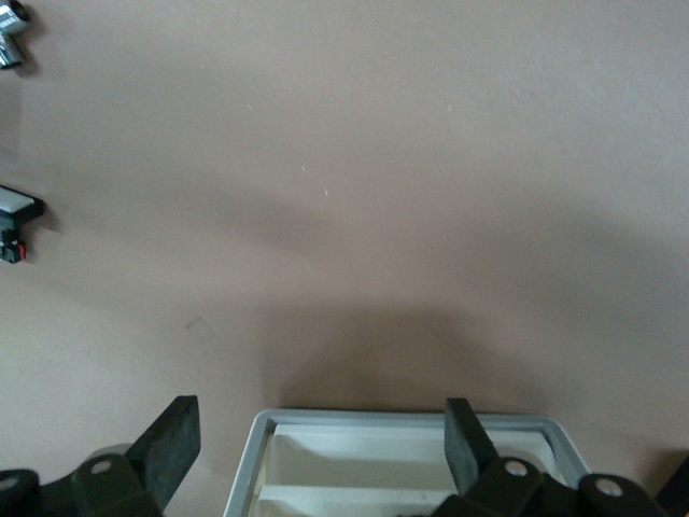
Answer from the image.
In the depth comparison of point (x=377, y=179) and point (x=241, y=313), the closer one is point (x=377, y=179).
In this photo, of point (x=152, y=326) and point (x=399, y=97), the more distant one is point (x=152, y=326).
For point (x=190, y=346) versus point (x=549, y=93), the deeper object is point (x=190, y=346).
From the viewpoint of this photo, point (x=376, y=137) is 31 centimetres away.
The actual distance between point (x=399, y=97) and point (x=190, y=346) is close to 29 centimetres.
